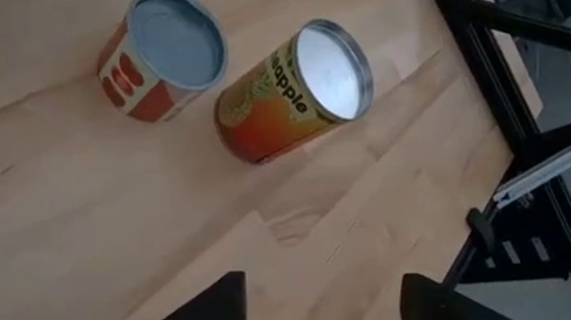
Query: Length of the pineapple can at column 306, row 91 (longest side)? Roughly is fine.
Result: 12 cm
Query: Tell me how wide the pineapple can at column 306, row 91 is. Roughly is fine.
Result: 6 cm
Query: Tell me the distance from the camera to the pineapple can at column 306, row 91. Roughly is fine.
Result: 27 cm
